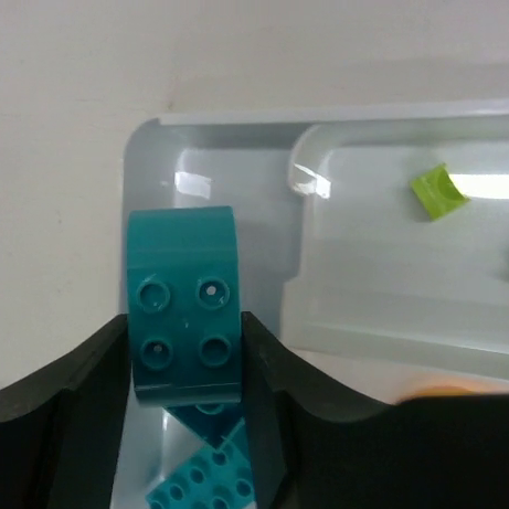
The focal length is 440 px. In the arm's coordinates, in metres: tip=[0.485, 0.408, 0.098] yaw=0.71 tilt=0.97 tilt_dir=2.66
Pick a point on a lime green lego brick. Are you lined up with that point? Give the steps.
Lime green lego brick: at (434, 188)
Where the gripper would land, going straight down: (184, 322)
Gap right in the picture ≈ 0.076 m
Gap up in the picture ≈ 0.045 m
Picture right, in the arm's axes = (cos(yaw), sin(yaw)) = (cos(0.71), sin(0.71)) = (0.758, 0.652)
Picture up, in the arm's axes = (-sin(yaw), cos(yaw)) = (-0.652, 0.758)
Move = gap right × picture right + gap up × picture up = 0.076 × (0.758, 0.652) + 0.045 × (-0.652, 0.758) = (0.028, 0.084) m
Target = tip + move = (0.485, 0.408) + (0.028, 0.084) = (0.513, 0.492) m
Length of the move = √(0.028² + 0.084²) = 0.089 m
Lined up (within 0.02 m)? 0.089 ≥ 0.02, so no
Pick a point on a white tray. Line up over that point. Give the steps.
White tray: at (398, 285)
Where the gripper would land, going straight down: (184, 322)
Gap right in the picture ≈ 0.063 m
Gap up in the picture ≈ 0.010 m
Picture right, in the arm's axes = (cos(yaw), sin(yaw)) = (cos(0.71), sin(0.71)) = (0.758, 0.652)
Picture up, in the arm's axes = (-sin(yaw), cos(yaw)) = (-0.652, 0.758)
Move = gap right × picture right + gap up × picture up = 0.063 × (0.758, 0.652) + 0.010 × (-0.652, 0.758) = (0.041, 0.049) m
Target = tip + move = (0.485, 0.408) + (0.041, 0.049) = (0.526, 0.457) m
Length of the move = √(0.041² + 0.049²) = 0.064 m
Lined up to begin with (within 0.02 m)? 0.064 ≥ 0.02, so no
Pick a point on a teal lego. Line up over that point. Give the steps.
Teal lego: at (181, 251)
Where the gripper would land, going straight down: (184, 322)
Gap right in the picture ≈ 0.012 m
Gap up in the picture ≈ 0.024 m
Picture right, in the arm's axes = (cos(yaw), sin(yaw)) = (cos(0.71), sin(0.71)) = (0.758, 0.652)
Picture up, in the arm's axes = (-sin(yaw), cos(yaw)) = (-0.652, 0.758)
Move = gap right × picture right + gap up × picture up = 0.012 × (0.758, 0.652) + 0.024 × (-0.652, 0.758) = (-0.007, 0.026) m
Target = tip + move = (0.485, 0.408) + (-0.007, 0.026) = (0.478, 0.434) m
Length of the move = √((-0.007)² + 0.026²) = 0.027 m
Lined up to begin with (within 0.02 m)? 0.027 ≥ 0.02, so no
